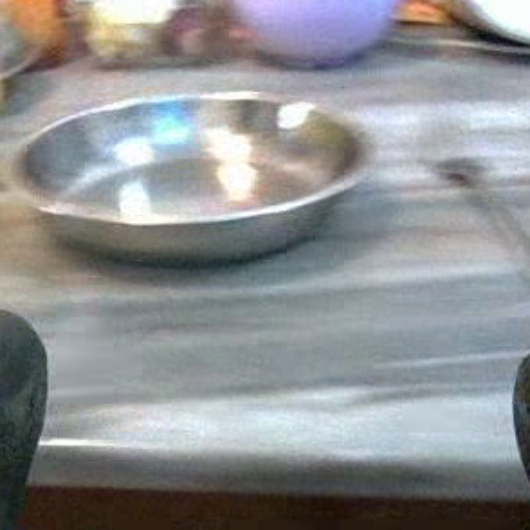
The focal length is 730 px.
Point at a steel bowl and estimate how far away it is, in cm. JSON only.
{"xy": [184, 170], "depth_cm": 37.3}
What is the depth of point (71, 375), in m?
0.253
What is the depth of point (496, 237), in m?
0.328
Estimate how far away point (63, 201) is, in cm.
34.6
